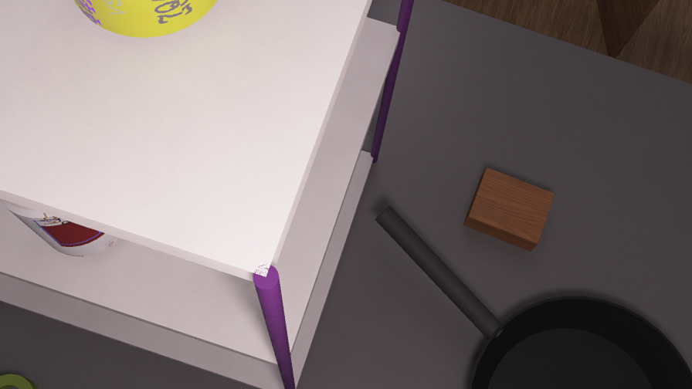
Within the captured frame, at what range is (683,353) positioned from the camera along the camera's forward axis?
83.7cm

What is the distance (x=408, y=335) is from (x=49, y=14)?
59.6 centimetres

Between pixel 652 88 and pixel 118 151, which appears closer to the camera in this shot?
pixel 118 151

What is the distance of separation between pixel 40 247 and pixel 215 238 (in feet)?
1.049

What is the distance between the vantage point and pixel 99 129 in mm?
293

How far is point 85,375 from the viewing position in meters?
0.800

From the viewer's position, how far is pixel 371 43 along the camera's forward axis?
0.619 m

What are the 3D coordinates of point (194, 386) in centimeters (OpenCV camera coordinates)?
(-15.7, 19.9, 80.1)

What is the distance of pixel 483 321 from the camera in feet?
2.595

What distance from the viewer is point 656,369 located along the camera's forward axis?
81.2cm

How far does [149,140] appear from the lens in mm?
293

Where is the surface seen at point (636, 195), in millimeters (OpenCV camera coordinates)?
(335, 1, 895)

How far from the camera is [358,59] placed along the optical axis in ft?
2.013

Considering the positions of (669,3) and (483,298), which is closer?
(483,298)

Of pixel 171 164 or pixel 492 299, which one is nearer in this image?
pixel 171 164

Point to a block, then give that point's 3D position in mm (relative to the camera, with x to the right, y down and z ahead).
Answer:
(509,209), at (179, 16, 848)

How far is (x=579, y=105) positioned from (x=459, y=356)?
33.9 centimetres

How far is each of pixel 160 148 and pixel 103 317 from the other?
1.844 ft
